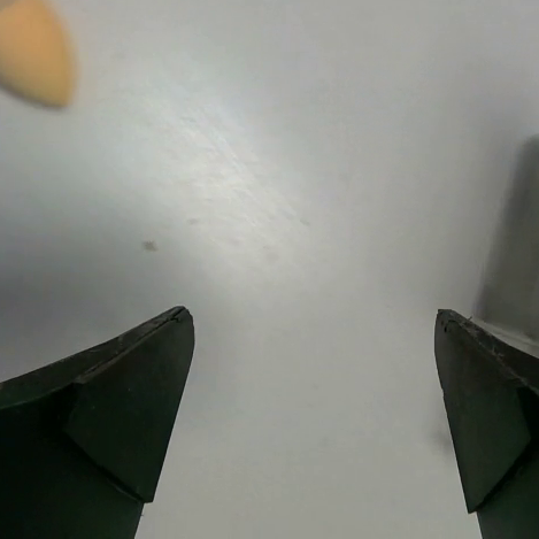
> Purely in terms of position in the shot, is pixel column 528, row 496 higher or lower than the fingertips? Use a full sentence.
Pixel column 528, row 496 is lower in the shot.
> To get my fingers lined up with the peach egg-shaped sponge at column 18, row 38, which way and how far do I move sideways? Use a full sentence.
To be in line with the peach egg-shaped sponge at column 18, row 38, the fingertips should slide 0.145 m left.
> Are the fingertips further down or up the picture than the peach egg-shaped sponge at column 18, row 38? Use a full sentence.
The fingertips are further down in the picture.
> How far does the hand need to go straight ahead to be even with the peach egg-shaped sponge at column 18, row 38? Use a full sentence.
To be level with the peach egg-shaped sponge at column 18, row 38, the gripper must still advance 0.139 m.
